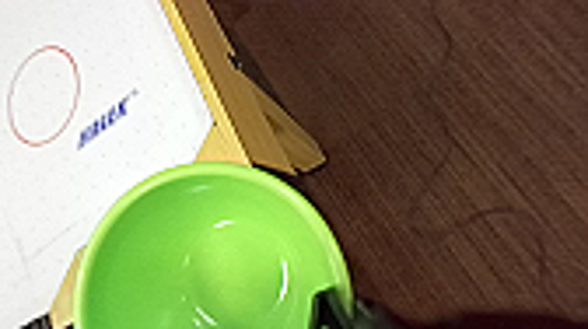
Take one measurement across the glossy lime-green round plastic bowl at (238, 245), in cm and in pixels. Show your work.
Actual size ≈ 12.9 cm
Edge pixels: (89, 245), (337, 245)
Size in the image = 337 − 89 = 248 px
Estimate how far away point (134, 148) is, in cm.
31.6
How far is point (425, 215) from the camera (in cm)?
93.1
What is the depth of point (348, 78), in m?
1.042
